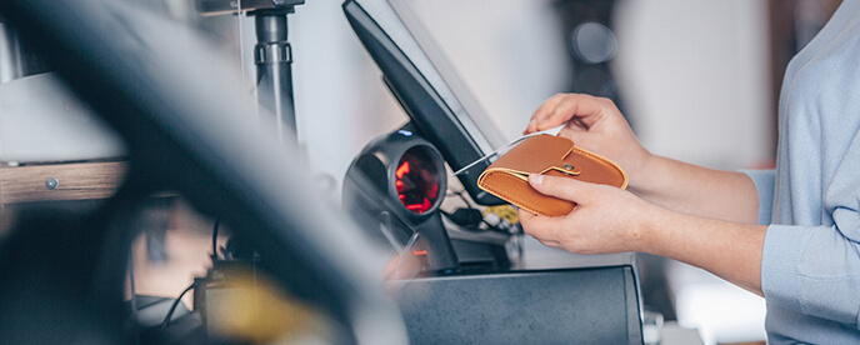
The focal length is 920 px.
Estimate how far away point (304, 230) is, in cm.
56.2
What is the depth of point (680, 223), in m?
0.800
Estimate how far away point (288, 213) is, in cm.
55.4
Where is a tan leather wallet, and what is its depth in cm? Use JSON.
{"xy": [550, 165], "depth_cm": 79.5}
